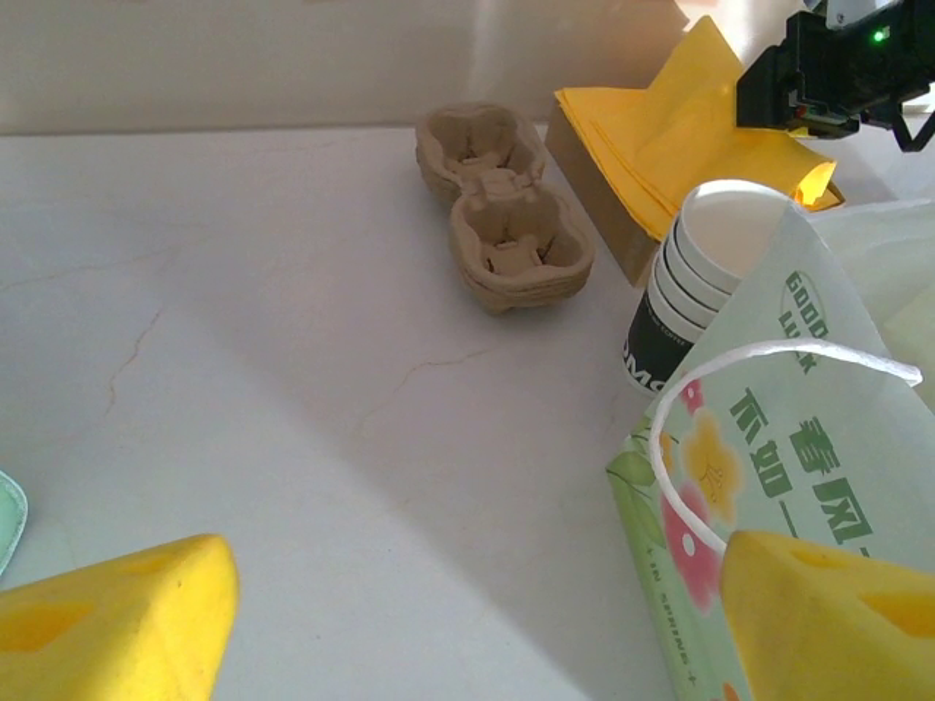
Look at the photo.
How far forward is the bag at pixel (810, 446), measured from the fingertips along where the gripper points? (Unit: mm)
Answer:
Roughly 101 millimeters.
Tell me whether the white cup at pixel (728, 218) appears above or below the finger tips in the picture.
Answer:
The white cup at pixel (728, 218) appears above the finger tips in the picture.
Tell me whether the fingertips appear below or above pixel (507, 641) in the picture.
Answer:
The fingertips appear above pixel (507, 641) in the picture.
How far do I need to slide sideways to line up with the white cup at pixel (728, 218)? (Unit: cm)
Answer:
For the white cup at pixel (728, 218): 15.3 centimeters to the right.
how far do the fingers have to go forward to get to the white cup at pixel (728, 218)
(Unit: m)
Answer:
Looks like 0.277 meters.
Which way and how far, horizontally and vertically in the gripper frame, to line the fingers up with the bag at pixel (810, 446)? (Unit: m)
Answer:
The alignment correction needed for the bag at pixel (810, 446) in the gripper frame is 0.120 meters to the right and 0.048 meters down.
